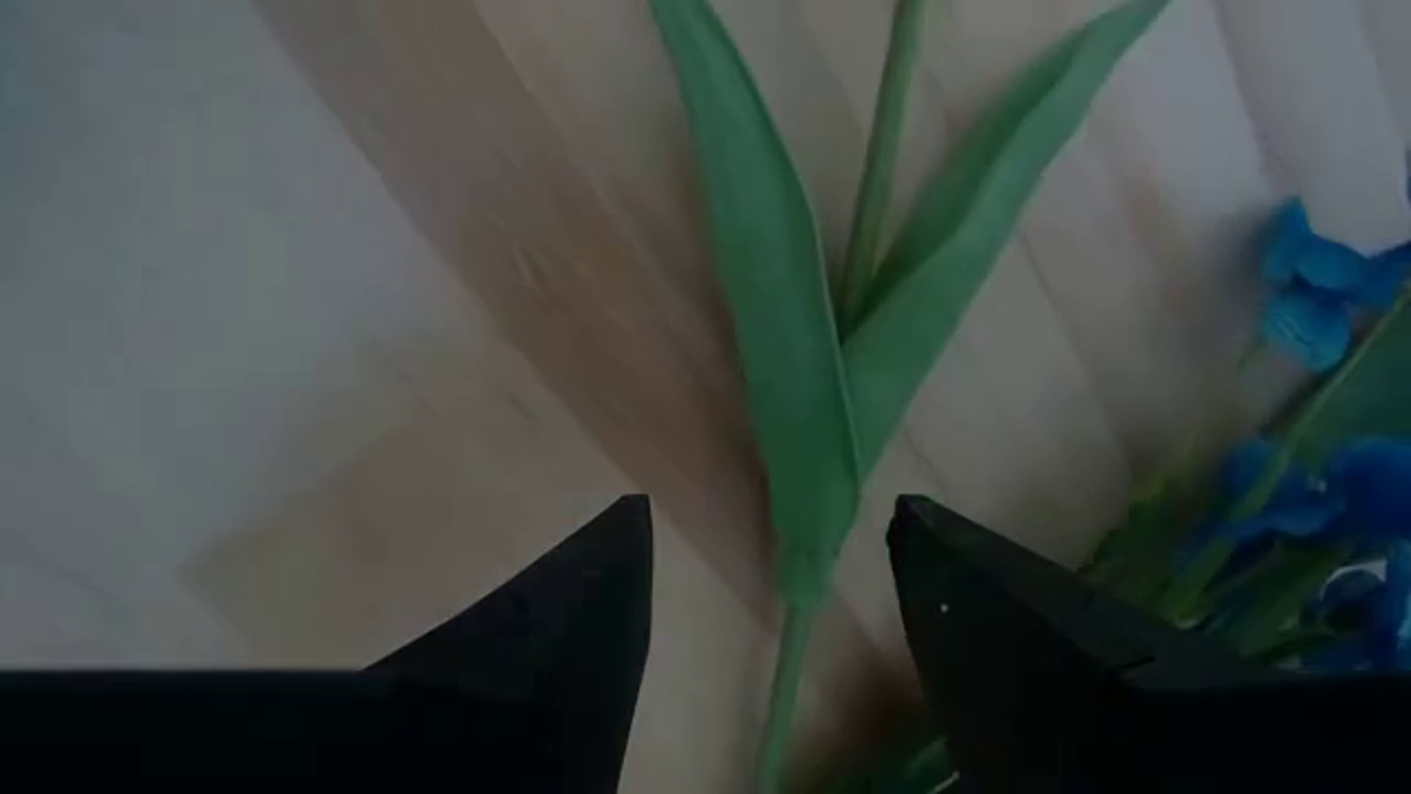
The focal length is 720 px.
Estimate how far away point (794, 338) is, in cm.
11.5
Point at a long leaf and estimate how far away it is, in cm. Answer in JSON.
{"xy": [957, 230], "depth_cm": 12.1}
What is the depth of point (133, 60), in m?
0.103
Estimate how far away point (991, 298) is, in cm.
13.2
